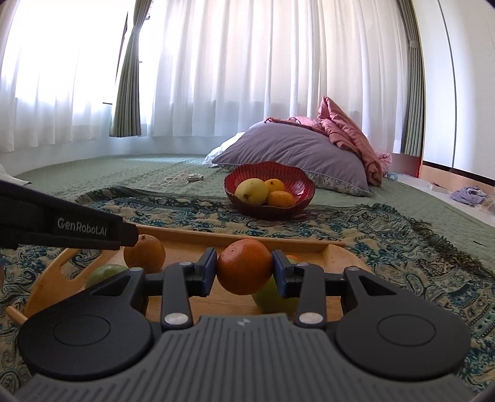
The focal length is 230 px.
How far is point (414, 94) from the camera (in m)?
1.266
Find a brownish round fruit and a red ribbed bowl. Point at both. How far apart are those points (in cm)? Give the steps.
Brownish round fruit: pixel (244, 267), depth ≈ 12.0 cm
Red ribbed bowl: pixel (298, 183), depth ≈ 56.6 cm
Difference across the image ≈ 15.1 cm
Depth difference = 56.6 − 12.0 = 44.6 cm
Total distance = √(difference across the image² + depth difference²) = √(15.1² + 44.6²) = 47.1 cm
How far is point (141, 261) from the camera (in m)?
0.236
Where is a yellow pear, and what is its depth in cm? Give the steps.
Location: (251, 191)
Edge pixels: (239, 184), (266, 198)
Apparent span = √((266 − 239)² + (198 − 184)²) = 30 px
Actual span ≈ 6.8 cm
Depth = focal length × actual span ÷ apparent span = 230 × 6.8 ÷ 30 = 52.1 cm
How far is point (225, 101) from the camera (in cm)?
154.6
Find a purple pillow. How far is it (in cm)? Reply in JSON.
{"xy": [336, 169], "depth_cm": 81.4}
